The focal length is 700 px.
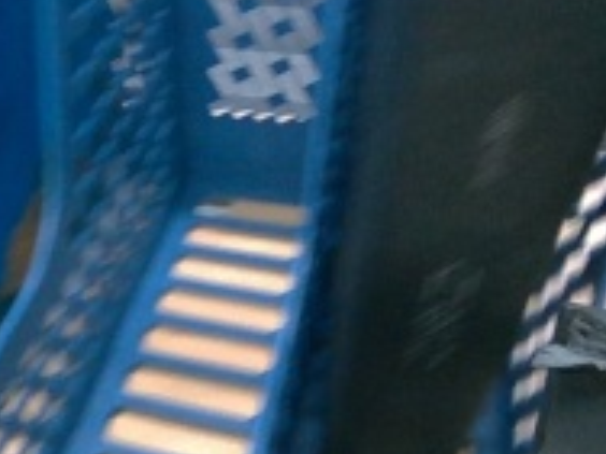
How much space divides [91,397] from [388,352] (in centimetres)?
15.2

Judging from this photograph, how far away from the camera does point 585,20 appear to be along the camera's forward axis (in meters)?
0.123

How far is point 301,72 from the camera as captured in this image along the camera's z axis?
0.334m

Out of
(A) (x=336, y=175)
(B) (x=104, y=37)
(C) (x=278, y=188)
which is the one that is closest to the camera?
(A) (x=336, y=175)

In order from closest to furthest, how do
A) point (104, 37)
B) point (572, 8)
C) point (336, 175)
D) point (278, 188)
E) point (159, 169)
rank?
point (572, 8), point (336, 175), point (104, 37), point (159, 169), point (278, 188)

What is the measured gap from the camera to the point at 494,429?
286 millimetres

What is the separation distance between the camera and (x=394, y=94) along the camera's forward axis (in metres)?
0.138

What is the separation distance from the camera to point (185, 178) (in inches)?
14.57

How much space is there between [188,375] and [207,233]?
8.9cm

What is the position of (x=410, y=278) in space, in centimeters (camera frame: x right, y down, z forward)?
(2.3, 1.2, 16.2)

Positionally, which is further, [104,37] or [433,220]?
[104,37]

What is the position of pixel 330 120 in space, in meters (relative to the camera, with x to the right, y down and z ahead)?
(0.007, -0.030, 0.206)

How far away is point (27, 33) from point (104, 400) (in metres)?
0.148

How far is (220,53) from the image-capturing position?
1.086 feet

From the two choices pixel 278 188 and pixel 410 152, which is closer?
pixel 410 152

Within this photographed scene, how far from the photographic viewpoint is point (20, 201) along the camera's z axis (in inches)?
10.29

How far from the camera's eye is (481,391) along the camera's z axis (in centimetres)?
19.2

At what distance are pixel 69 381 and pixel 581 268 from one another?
177mm

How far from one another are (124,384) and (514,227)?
0.193 meters

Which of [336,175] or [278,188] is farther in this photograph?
[278,188]

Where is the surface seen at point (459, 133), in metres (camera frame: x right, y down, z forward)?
(0.027, -0.017, 0.138)

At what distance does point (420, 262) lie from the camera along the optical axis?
15.9 cm

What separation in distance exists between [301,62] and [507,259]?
0.197 metres
